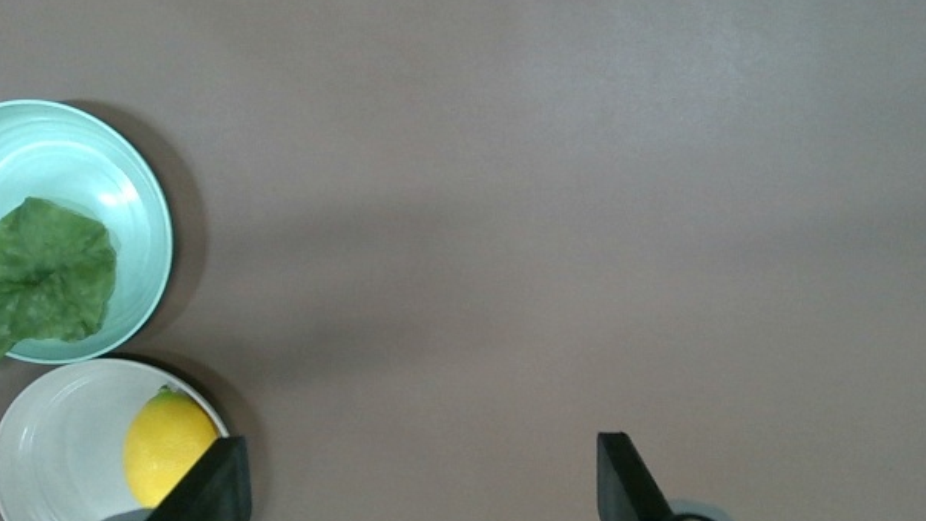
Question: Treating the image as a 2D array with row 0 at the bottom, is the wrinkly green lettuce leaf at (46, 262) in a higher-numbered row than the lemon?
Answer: Yes.

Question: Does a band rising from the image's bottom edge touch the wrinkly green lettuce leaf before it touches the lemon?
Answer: No.

